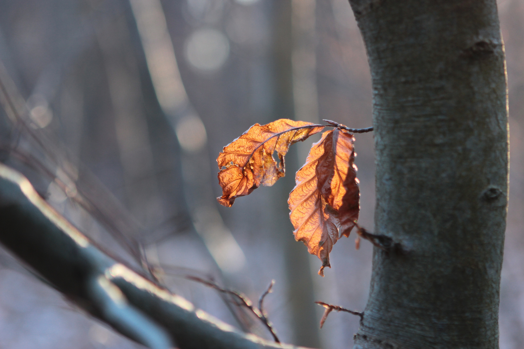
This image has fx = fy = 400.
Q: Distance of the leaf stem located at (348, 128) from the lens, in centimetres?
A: 20.1 cm
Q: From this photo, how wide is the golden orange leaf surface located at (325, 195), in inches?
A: 1.3 in
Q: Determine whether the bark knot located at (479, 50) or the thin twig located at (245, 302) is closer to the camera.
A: the bark knot
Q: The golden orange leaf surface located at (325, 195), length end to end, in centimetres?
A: 7.3 cm
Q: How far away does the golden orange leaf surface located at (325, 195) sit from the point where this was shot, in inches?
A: 7.7 in
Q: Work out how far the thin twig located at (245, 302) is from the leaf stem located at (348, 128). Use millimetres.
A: 104 mm
